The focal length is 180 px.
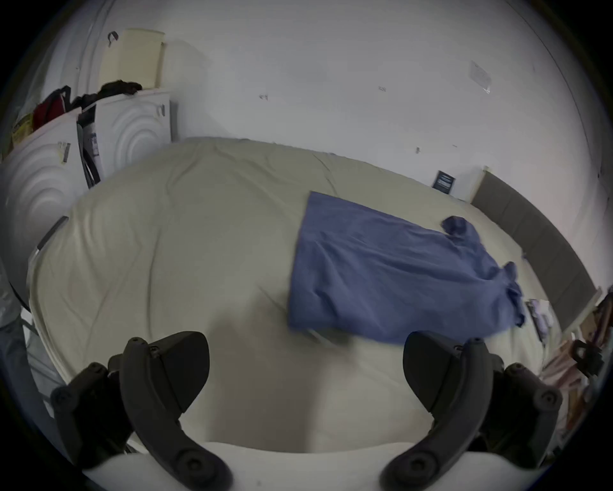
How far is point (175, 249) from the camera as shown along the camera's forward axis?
23.8cm

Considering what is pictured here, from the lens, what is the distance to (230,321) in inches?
7.01

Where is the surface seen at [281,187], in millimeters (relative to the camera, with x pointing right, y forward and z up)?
(-63, 429, 145)

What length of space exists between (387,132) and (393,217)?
0.773 m

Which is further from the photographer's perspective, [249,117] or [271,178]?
[249,117]

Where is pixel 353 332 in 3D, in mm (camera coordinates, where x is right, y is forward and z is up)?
(55, 193, -101)

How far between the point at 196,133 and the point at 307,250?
123.9 centimetres

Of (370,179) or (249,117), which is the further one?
(249,117)

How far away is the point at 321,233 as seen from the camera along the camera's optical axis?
0.311 metres

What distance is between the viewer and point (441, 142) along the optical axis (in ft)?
2.604

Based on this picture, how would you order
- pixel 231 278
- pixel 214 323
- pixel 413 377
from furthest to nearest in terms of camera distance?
pixel 231 278 > pixel 214 323 > pixel 413 377

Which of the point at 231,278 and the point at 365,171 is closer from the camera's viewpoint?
the point at 231,278

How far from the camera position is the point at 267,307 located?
19.9 centimetres

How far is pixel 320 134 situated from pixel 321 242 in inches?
34.29

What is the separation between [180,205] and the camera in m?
0.327

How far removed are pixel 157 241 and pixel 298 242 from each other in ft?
0.813

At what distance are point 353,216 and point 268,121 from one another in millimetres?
888

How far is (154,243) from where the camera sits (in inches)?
9.43

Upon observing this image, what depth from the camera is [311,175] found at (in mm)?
520

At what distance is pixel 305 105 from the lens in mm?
795

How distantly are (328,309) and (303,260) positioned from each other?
0.083m

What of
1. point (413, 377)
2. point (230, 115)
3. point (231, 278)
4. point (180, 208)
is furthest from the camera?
point (230, 115)

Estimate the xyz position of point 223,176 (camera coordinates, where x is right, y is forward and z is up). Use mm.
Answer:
(-236, 453, 197)
